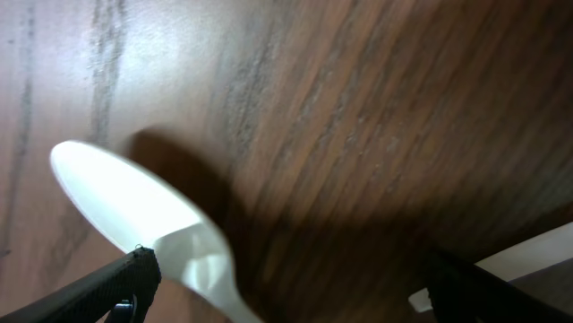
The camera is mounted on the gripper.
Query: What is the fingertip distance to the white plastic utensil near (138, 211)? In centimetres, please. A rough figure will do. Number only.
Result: 5
